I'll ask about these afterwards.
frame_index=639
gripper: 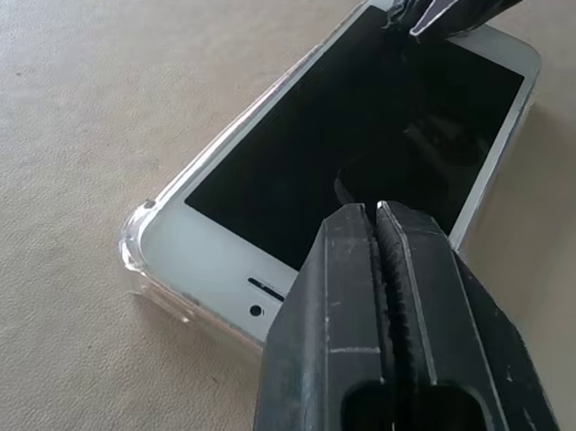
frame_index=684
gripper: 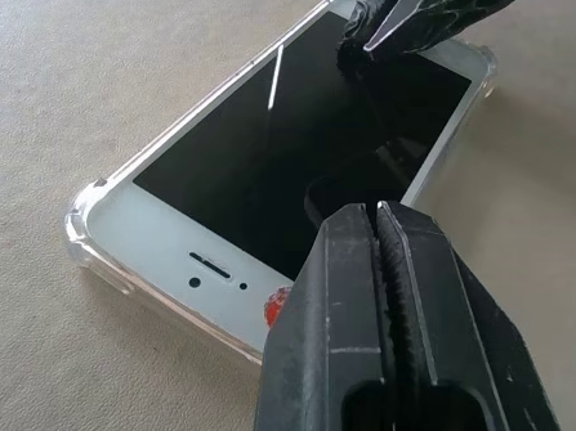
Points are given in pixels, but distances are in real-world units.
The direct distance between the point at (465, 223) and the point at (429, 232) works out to 5.8 centimetres.
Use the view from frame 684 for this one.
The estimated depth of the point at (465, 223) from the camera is 12.9 centimetres.
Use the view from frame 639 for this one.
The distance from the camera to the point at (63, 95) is 14.0 centimetres.
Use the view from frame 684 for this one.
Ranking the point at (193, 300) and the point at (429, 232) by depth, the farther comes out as the point at (193, 300).
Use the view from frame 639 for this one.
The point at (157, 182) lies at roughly 12.9 centimetres from the camera.
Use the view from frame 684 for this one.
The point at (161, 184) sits 11.5 centimetres from the camera.
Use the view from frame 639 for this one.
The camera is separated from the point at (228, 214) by 11.2 centimetres.
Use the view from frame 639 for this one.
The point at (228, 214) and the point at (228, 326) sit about 2.5 centimetres from each other.
